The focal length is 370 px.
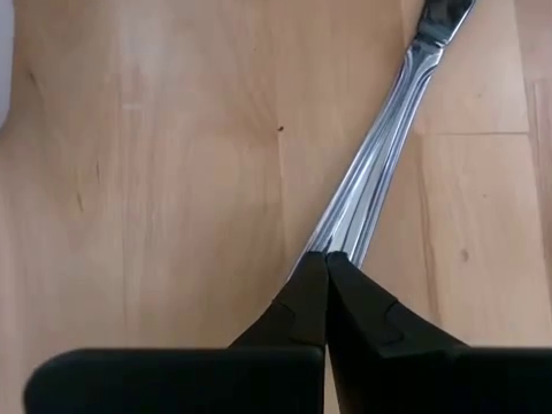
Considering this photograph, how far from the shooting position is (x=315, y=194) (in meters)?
0.13

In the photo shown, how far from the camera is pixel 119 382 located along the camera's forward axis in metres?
0.04

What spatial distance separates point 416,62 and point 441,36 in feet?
0.04

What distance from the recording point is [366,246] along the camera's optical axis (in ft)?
0.40

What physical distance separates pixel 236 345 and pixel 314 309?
0.061 ft

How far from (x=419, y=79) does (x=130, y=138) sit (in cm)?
9.5

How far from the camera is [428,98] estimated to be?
124mm

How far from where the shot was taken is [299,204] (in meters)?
0.12

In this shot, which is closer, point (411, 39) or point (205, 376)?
point (205, 376)

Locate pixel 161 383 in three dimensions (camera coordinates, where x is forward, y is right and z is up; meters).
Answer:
(0.035, -0.011, -0.017)

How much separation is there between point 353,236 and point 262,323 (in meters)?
0.07

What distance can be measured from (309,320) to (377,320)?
0.01 metres

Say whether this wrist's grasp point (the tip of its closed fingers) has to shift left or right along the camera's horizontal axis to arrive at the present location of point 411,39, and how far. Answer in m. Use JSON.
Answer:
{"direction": "right", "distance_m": 0.032}

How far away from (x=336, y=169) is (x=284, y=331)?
0.240ft

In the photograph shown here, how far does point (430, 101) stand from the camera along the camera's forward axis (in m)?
0.12

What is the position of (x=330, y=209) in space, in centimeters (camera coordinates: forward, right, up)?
(12.5, 1.8, -0.1)

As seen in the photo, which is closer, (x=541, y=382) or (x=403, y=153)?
(x=541, y=382)

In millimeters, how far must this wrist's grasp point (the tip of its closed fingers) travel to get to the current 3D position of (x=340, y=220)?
23

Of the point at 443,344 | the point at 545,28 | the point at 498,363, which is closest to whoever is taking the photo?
the point at 498,363

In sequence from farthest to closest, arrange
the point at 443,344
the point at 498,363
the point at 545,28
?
the point at 545,28 > the point at 443,344 > the point at 498,363

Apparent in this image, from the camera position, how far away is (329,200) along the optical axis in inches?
4.94

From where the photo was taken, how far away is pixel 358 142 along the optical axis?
12.4 centimetres

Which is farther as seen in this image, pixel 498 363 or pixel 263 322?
pixel 263 322

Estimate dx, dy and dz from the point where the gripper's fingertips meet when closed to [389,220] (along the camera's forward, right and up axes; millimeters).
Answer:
(14, 23, 16)

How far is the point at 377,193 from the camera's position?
0.403 feet

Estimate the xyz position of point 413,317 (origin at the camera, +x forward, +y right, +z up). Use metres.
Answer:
(0.067, 0.025, -0.020)
